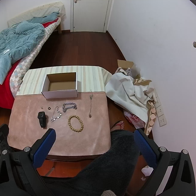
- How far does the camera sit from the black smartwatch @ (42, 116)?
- about 35.8 centimeters
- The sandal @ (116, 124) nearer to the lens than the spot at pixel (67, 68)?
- no
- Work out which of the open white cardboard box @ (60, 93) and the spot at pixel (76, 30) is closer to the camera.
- the open white cardboard box @ (60, 93)
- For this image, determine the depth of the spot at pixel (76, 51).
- about 142.2 centimeters
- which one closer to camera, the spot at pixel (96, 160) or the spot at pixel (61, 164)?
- the spot at pixel (96, 160)
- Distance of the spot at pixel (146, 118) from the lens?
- about 72.9 centimeters
